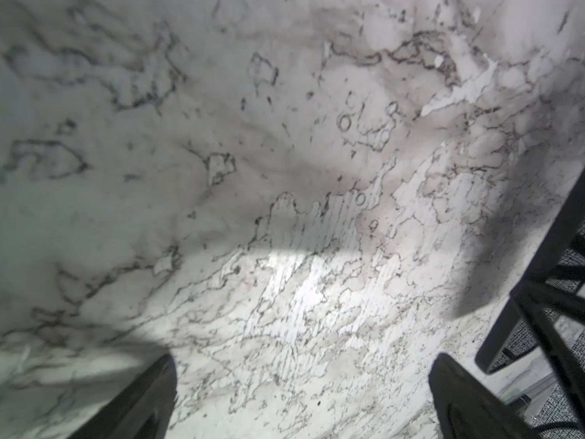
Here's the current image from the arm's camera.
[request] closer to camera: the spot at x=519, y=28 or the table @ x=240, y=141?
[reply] The table @ x=240, y=141.
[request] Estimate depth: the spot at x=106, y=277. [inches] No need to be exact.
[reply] 3 in.
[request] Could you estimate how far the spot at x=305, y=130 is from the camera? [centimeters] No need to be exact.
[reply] 9 cm.
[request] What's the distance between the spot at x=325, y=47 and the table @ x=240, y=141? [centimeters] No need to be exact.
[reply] 4 cm.
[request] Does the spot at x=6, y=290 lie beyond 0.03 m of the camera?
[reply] Yes.
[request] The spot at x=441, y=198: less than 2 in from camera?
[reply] No.
